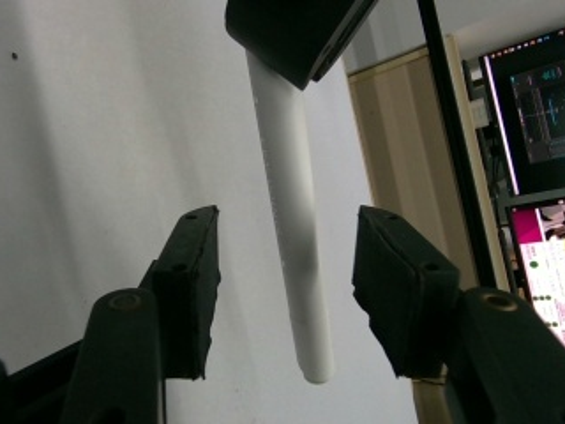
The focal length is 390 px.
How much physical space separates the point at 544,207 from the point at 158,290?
1819 mm

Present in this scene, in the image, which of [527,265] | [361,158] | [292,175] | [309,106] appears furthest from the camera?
[527,265]

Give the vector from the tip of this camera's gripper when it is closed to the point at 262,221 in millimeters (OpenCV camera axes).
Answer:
(-14, 0, 129)

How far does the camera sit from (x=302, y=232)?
4.37 inches

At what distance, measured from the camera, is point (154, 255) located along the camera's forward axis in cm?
15.7

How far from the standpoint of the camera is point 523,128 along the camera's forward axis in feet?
5.37

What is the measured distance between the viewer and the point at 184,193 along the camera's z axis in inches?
7.16

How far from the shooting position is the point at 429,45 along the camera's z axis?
3.570ft

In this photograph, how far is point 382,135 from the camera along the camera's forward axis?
1.49 m

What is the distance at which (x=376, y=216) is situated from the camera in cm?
9.4

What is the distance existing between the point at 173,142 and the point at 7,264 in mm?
94

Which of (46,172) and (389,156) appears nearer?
(46,172)

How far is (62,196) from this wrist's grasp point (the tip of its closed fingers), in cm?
7.8

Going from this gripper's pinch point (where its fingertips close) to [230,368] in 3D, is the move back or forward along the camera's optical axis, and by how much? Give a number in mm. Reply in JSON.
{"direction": "forward", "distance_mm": 75}

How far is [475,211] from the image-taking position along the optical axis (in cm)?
108.6

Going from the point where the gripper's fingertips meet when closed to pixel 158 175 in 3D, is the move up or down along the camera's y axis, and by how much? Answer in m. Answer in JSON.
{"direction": "up", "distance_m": 0.023}

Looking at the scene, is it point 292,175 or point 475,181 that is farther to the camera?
point 475,181

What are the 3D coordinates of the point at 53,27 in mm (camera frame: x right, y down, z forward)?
(-84, -68, 135)

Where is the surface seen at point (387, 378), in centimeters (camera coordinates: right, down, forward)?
(10.7, 17.1, 40.1)

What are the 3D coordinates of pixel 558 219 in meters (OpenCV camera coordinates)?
(1.059, 0.030, 1.544)

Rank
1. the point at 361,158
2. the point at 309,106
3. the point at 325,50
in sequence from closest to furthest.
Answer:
the point at 325,50 → the point at 309,106 → the point at 361,158

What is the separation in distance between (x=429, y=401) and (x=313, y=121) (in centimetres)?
136.9

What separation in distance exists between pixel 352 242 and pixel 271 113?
303 mm

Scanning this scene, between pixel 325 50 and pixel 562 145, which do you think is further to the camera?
pixel 562 145

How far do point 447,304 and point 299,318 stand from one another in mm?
58

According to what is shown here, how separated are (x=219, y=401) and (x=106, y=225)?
9.8 centimetres

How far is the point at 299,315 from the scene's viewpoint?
122 millimetres
